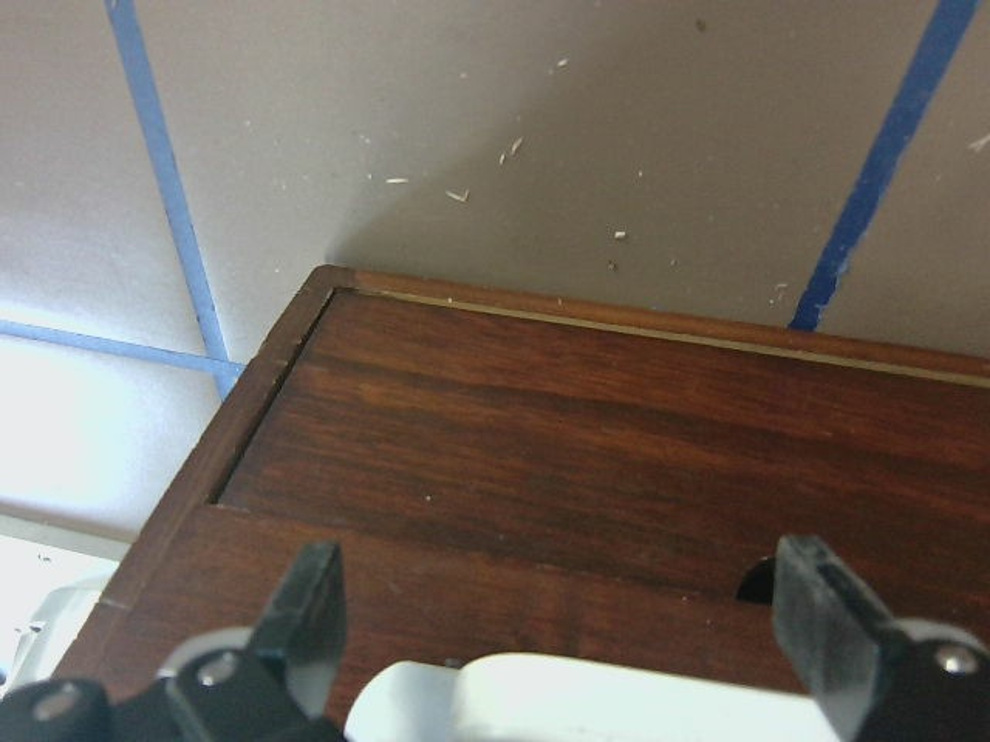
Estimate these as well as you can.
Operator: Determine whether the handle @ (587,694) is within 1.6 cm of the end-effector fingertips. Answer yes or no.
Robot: no
